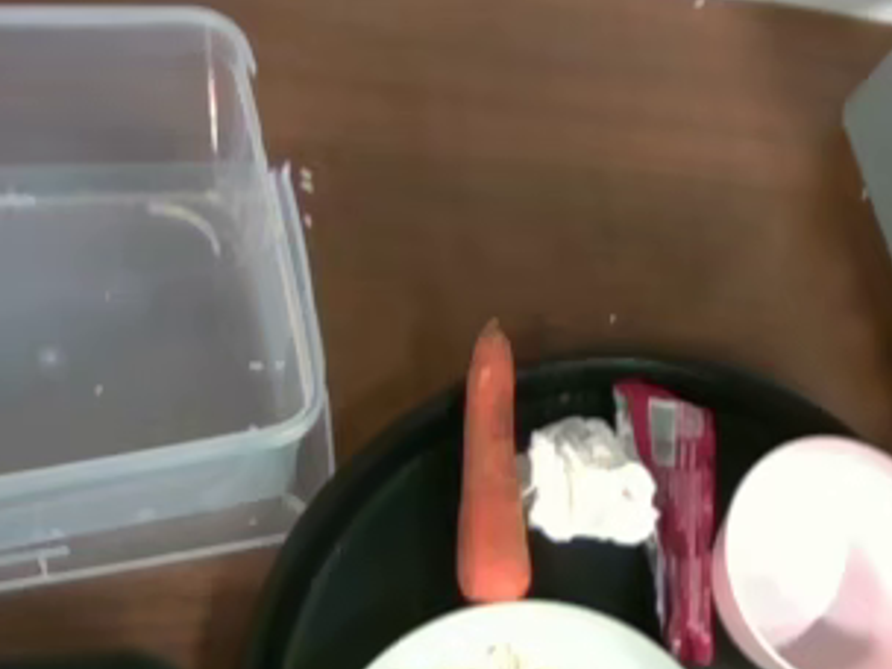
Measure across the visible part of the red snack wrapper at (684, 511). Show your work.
Real size ≈ 12.2 cm
Edge pixels: (657, 389), (712, 635)
Size in pixels = √((712 − 657)² + (635 − 389)²) = 252 px
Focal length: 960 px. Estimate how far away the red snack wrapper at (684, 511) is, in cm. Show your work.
Distance from the camera = focal length × real size / size in pixels = 960 × 12.2 / 252 = 46.5 cm
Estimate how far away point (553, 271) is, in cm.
50.1
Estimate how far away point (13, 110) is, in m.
0.390
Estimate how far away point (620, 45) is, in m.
0.574
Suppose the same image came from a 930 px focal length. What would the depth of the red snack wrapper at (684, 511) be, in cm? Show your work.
Distance from the camera = focal length × real size / size in pixels = 930 × 12.2 / 252 = 45.0 cm
